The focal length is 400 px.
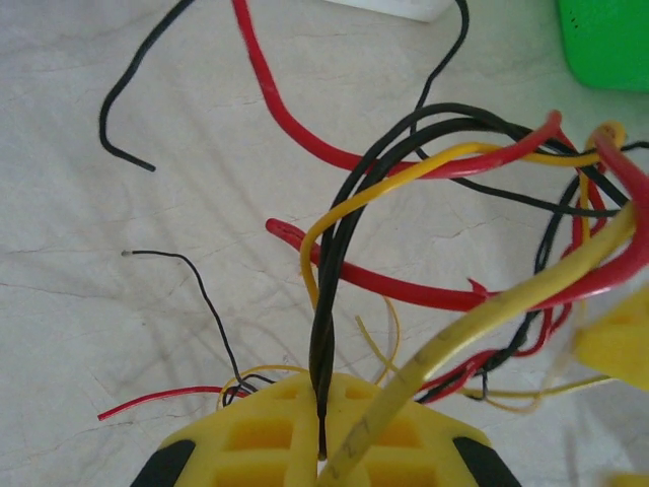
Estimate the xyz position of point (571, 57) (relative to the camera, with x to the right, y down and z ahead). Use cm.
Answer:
(22.4, -16.6, 34.9)

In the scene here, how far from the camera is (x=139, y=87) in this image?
231mm

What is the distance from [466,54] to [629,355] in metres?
0.27

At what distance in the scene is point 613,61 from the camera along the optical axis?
31.9 cm

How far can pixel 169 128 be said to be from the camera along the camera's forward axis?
23.5 centimetres

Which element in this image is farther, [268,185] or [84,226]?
[268,185]

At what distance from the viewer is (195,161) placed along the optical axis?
0.24 meters

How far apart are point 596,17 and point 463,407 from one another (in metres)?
0.32

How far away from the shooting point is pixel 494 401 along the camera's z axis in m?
0.29

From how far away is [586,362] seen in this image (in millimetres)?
147

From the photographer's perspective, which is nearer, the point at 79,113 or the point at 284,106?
the point at 79,113

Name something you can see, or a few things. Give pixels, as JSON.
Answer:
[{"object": "cables", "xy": [325, 316]}]

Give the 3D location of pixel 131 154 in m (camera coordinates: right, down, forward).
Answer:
(-0.107, -0.051, 0.226)

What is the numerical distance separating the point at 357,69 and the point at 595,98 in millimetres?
247

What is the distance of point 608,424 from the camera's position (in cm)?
33.2

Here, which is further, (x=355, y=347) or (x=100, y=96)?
(x=355, y=347)

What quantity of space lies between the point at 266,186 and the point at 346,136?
0.07 meters

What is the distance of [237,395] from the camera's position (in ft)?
0.76
